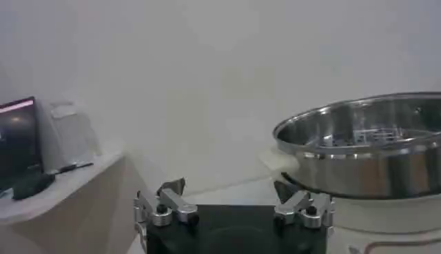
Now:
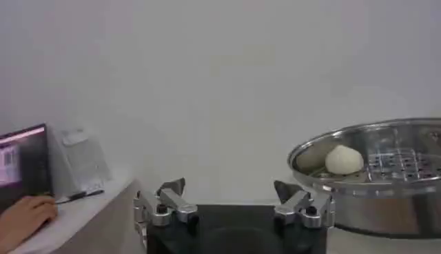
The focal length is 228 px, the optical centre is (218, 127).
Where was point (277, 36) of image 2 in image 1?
[270, 11]
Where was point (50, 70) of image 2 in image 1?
[37, 40]
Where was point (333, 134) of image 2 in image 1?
[319, 110]
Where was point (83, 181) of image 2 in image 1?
[73, 154]
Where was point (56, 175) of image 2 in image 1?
[45, 149]
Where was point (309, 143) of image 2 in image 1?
[296, 118]
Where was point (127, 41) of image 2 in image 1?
[117, 12]
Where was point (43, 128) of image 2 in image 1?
[32, 101]
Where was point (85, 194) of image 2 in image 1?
[74, 167]
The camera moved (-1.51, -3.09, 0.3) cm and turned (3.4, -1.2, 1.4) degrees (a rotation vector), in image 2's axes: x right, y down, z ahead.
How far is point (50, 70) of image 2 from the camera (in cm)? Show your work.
Same point in image 1: (37, 40)
Lens distortion: small
Without the rotation = (37, 40) rotated by (-3.4, 1.2, -1.4) degrees = (46, 61)
Shift in y = 61 − 70 = -9 px, too small to triangulate
Depth ≈ 73.4 cm
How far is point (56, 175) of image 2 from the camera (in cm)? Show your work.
Same point in image 1: (45, 149)
Lens distortion: small
Without the rotation = (45, 149) rotated by (-3.4, 1.2, -1.4) degrees = (52, 166)
Shift in y = 166 − 175 = -9 px, too small to triangulate
Depth ≈ 79.7 cm
